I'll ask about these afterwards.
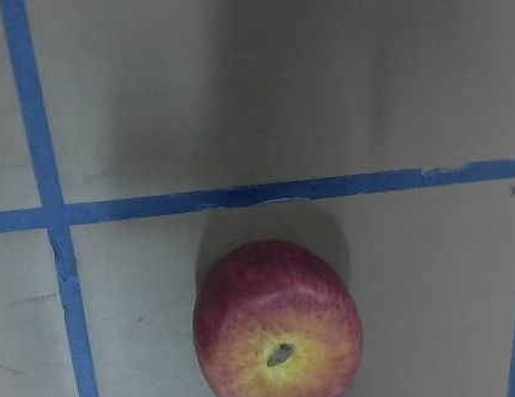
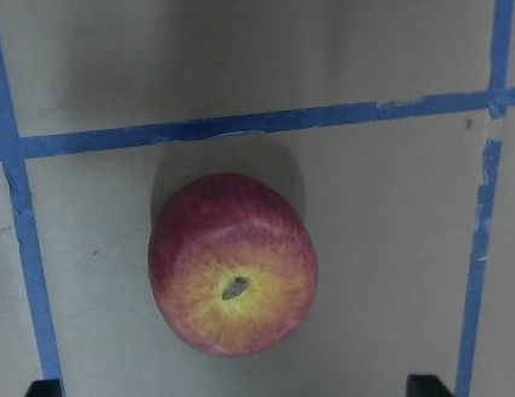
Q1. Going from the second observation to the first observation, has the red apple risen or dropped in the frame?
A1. dropped

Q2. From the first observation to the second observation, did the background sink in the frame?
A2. no

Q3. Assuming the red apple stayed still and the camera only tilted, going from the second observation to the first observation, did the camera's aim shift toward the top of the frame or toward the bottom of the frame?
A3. toward the top of the frame

